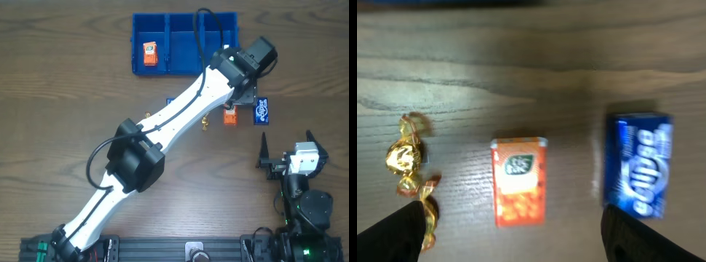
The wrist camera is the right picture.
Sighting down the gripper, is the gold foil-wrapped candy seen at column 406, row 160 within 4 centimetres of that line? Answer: Nope
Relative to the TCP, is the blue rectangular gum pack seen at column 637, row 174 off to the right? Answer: Yep
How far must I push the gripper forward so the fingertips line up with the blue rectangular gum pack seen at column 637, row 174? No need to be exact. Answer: I'd say 6 centimetres.
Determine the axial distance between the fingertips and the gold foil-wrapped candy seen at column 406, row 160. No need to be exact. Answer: Close to 5 centimetres.
